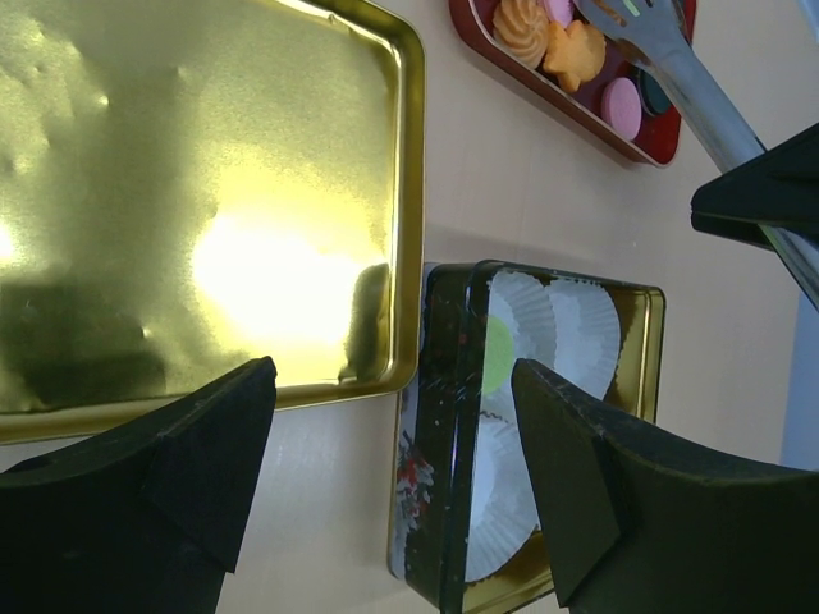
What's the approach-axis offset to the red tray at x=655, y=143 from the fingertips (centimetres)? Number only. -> 26.9
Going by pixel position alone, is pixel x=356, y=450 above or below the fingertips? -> below
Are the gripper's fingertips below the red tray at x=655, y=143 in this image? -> yes
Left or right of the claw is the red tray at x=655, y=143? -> right
